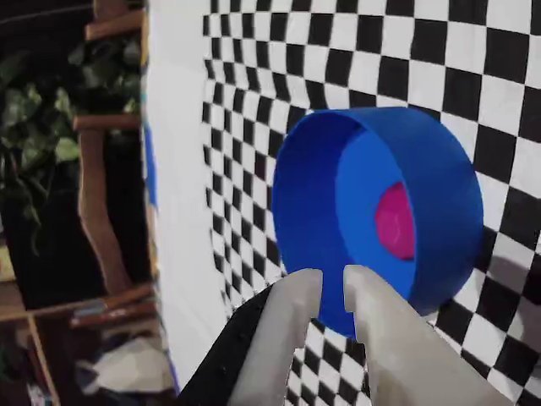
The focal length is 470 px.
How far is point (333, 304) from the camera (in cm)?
22.5
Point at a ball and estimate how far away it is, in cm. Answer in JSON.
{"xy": [395, 221], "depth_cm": 20.4}
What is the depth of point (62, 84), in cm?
88.3
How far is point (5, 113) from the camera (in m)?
0.82
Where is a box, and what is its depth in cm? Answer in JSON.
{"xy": [439, 183], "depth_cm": 16.3}
